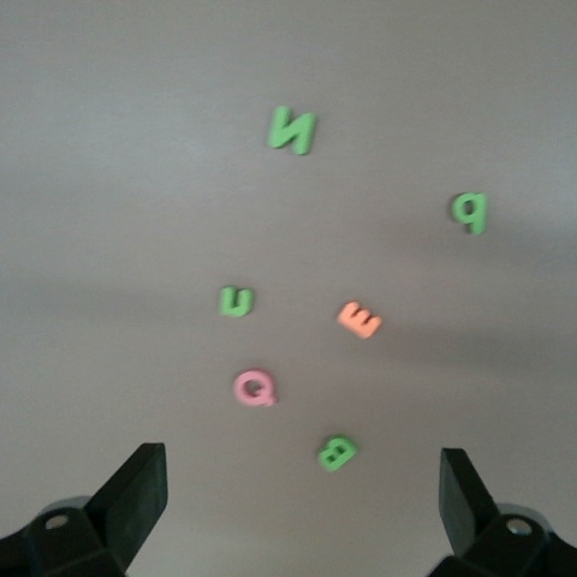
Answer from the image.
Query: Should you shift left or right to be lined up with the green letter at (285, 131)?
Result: Left
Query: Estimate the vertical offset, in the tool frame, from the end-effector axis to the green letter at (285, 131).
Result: 170 mm up
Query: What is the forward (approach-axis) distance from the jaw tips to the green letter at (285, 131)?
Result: About 213 mm
